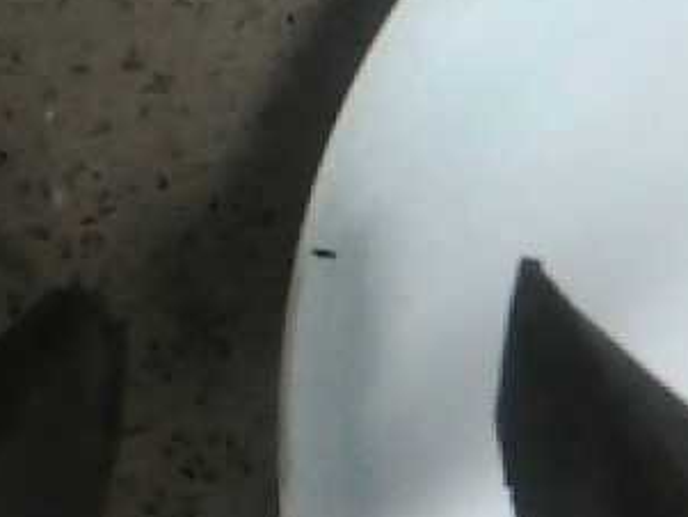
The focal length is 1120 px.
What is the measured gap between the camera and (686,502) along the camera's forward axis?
8.5cm

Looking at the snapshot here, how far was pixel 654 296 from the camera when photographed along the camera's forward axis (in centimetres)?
17.4

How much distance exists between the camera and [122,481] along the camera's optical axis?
148 mm

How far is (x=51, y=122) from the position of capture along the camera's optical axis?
14.5 cm

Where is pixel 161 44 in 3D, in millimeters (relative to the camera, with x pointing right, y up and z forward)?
(-25, 29, 150)

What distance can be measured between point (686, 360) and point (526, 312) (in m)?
0.061

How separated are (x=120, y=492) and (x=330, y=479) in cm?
2.8

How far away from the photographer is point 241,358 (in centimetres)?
15.4

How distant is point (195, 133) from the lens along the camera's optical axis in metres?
0.151

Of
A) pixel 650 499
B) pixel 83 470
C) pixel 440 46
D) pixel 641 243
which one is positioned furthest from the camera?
pixel 641 243

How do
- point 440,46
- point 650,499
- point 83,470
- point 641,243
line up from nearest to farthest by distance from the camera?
point 650,499
point 83,470
point 440,46
point 641,243

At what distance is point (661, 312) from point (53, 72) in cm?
9.7

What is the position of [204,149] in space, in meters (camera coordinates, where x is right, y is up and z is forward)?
(-0.019, 0.015, 0.152)

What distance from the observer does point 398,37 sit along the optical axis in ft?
0.475

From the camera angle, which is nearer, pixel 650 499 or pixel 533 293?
pixel 650 499

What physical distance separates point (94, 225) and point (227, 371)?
1.04 inches

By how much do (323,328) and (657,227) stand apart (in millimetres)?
62

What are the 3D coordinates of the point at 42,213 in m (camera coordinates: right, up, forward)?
(-0.039, 0.006, 0.145)

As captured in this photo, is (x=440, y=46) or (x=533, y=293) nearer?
(x=533, y=293)

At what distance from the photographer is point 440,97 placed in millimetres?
155

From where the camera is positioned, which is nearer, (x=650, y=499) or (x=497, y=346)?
(x=650, y=499)

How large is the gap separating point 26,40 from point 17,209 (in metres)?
0.022

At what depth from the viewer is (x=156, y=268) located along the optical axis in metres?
0.149
